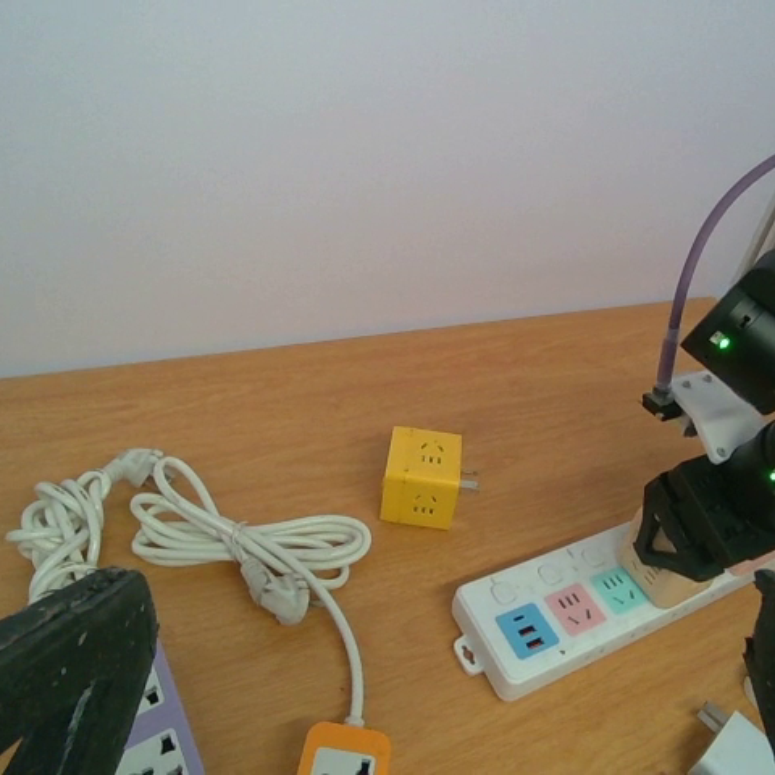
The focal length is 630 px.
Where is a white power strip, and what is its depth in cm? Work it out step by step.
Position in the image: (543, 617)
Edge pixels: (571, 545), (619, 647)
Span in pixels = √((619 - 571)² + (647 - 545)²) = 113 px
Physical span ≈ 8.0 cm
Distance from the camera = focal length × physical span / span in pixels = 630 × 8.0 / 113 = 44.6 cm
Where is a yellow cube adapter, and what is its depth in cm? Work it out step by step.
Position in the image: (422, 475)
Edge pixels: (424, 525), (437, 432)
Span in pixels = √((437 - 424)² + (525 - 432)²) = 94 px
Physical span ≈ 7.6 cm
Distance from the camera = focal length × physical span / span in pixels = 630 × 7.6 / 94 = 50.9 cm
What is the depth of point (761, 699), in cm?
9.0
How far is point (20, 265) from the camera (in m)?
0.539
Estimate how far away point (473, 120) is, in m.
0.619
